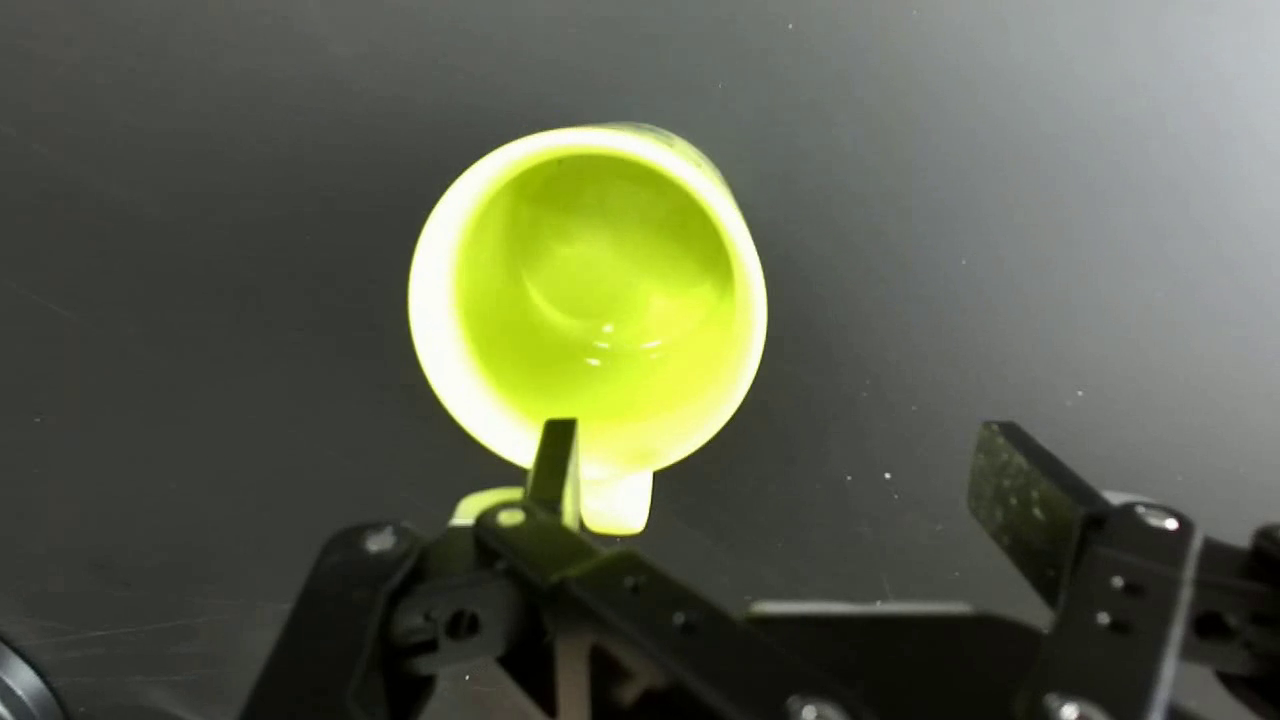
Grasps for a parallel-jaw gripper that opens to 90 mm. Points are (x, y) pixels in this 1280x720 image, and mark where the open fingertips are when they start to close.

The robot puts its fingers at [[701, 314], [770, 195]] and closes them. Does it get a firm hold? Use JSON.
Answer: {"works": false, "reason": "slips"}

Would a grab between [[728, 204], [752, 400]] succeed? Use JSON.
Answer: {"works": false, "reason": "finger_hits_object"}

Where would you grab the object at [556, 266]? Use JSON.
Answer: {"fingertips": [[549, 423], [555, 105]]}

